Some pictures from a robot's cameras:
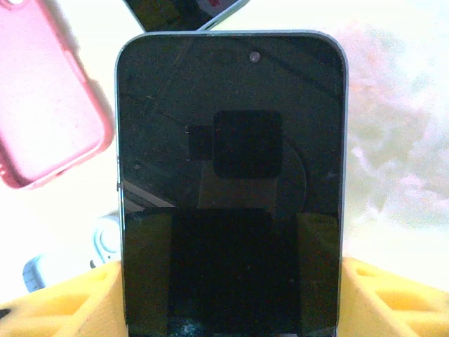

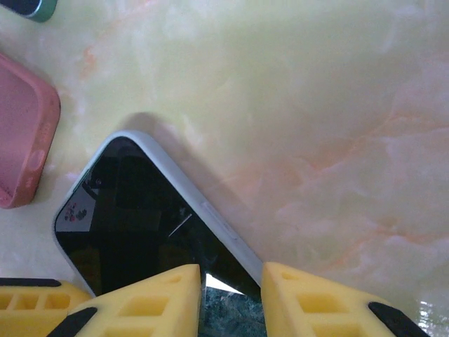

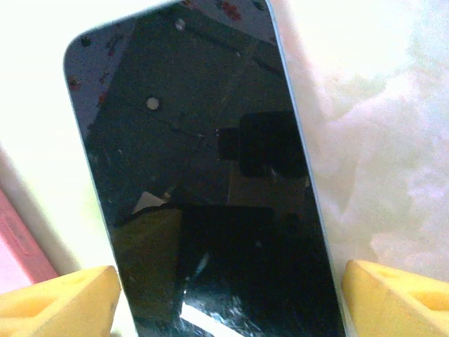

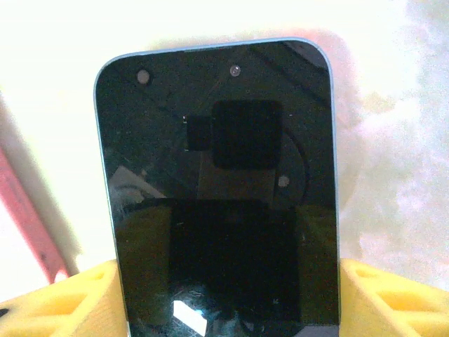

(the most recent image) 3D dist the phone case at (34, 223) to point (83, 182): 2.3 centimetres
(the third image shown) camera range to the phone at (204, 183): 8.9 centimetres
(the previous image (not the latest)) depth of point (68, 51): 9.0 centimetres
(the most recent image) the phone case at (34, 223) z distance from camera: 9.9 centimetres
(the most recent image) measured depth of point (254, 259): 8.5 centimetres
